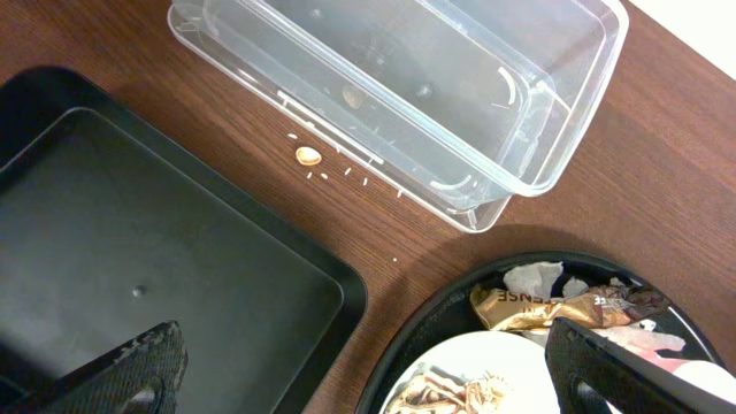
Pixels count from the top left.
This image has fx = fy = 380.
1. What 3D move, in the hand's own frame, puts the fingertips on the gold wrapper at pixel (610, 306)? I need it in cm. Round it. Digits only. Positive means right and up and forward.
(+19, -12, +15)
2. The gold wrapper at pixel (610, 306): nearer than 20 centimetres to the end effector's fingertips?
No
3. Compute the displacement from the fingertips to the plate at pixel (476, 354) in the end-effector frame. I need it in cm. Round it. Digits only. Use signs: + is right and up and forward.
(+8, -15, +14)
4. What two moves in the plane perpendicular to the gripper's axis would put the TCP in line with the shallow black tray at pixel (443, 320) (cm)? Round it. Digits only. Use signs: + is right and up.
(+6, -14)
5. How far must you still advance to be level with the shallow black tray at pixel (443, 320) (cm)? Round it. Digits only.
16
